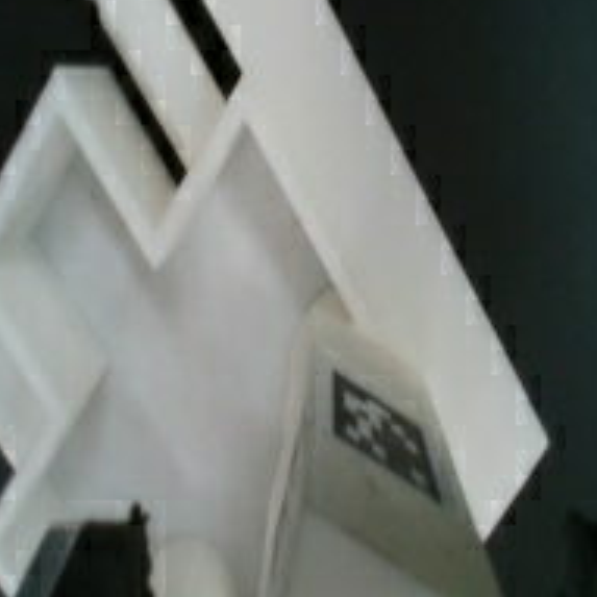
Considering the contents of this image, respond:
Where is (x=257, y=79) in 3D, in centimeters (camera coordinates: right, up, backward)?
(-1.0, 2.9, -11.8)

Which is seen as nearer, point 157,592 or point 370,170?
point 370,170

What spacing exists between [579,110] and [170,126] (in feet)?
0.391

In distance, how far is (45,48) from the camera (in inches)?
5.73

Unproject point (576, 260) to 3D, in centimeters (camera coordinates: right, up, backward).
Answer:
(8.7, 0.7, -15.1)

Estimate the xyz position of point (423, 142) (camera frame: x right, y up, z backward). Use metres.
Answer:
(0.038, 0.027, -0.147)

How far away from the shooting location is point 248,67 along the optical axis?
118 millimetres

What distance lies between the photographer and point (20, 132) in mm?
149

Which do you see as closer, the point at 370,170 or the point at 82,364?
the point at 370,170

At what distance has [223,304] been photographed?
0.509ft

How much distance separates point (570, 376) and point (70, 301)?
158 mm

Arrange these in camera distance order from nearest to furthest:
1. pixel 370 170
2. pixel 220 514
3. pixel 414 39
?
pixel 370 170 < pixel 414 39 < pixel 220 514

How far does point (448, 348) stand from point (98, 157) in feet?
0.301

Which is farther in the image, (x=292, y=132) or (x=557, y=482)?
(x=557, y=482)

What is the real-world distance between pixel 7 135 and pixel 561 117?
0.164 meters

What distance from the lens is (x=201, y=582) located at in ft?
0.508

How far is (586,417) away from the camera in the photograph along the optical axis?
0.517ft

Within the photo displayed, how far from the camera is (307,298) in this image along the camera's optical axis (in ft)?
0.505

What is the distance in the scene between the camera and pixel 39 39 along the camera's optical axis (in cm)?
14.5

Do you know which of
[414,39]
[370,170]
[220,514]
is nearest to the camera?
[370,170]

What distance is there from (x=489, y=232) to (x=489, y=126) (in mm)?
18

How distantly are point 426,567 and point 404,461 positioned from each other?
2.1 centimetres

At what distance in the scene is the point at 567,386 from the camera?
15.6 centimetres
